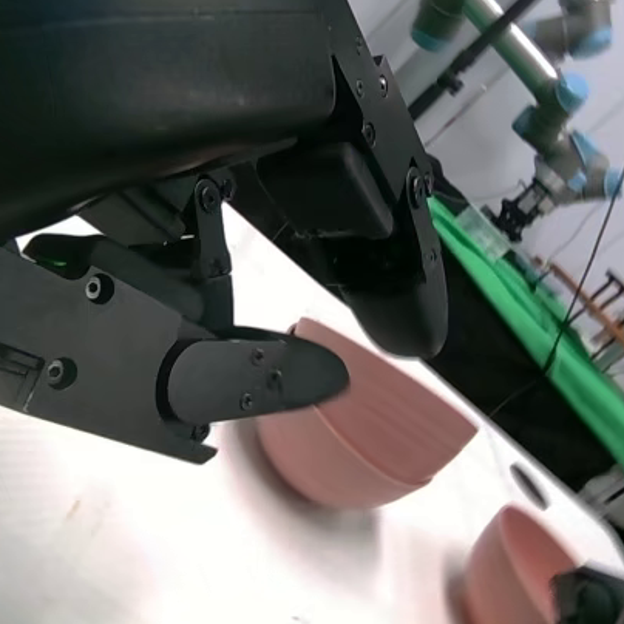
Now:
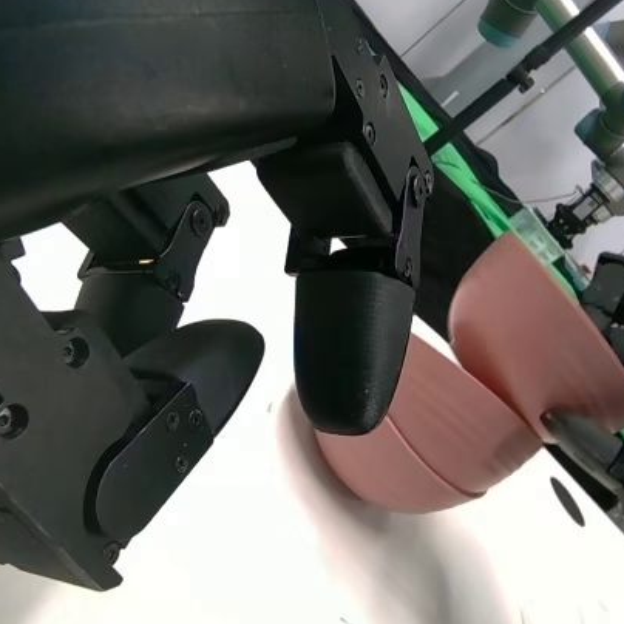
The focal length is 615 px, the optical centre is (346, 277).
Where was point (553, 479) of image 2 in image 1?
[513, 466]
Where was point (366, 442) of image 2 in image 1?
[307, 442]
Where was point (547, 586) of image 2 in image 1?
hidden
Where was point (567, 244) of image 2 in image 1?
[516, 238]
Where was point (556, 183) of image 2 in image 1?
[500, 179]
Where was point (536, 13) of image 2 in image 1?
[464, 16]
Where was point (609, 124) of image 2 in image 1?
[543, 119]
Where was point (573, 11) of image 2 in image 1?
[498, 13]
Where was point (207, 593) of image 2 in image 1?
[152, 602]
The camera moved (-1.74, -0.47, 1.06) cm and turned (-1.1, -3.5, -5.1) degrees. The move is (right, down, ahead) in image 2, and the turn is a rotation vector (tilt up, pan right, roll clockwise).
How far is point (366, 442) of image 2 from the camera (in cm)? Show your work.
Match in image 1: (307, 442)
Lens distortion: small
Without the rotation = (307, 442) rotated by (1.1, 3.5, 5.1) degrees = (331, 427)
Shift in x = 331 - 366 = -35 px
Pixels from centre = 331 - 346 = -15 px
Depth = (focal length · move right - pixels from centre · move ahead) / shift = (615 · (-1.74) - (-15) · 1.06) / (-35) = (-1070.1 - (-15.9)) / (-35) = -1054.2 / (-35) = 30.1 cm
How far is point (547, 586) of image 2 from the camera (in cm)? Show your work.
Match in image 1: hidden, so can't triangulate
Depth by eye ≈ 47.4 cm
